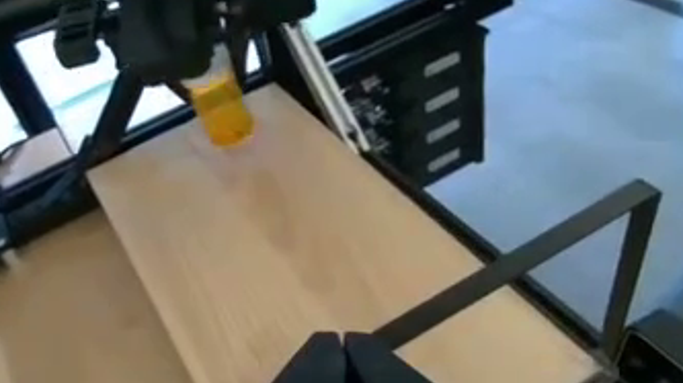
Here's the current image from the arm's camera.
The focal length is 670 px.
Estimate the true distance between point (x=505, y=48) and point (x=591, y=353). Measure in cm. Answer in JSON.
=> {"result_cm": 205.4}
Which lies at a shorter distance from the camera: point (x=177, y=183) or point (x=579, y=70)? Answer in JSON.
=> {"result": "point (x=177, y=183)"}
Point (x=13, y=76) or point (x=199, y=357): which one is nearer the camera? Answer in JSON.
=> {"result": "point (x=199, y=357)"}
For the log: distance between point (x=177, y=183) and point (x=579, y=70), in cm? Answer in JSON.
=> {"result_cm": 184.6}
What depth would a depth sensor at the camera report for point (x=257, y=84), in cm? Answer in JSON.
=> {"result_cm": 66.7}
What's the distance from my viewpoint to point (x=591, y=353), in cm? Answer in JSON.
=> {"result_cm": 37.6}
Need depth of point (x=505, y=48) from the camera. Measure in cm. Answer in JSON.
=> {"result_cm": 231.1}
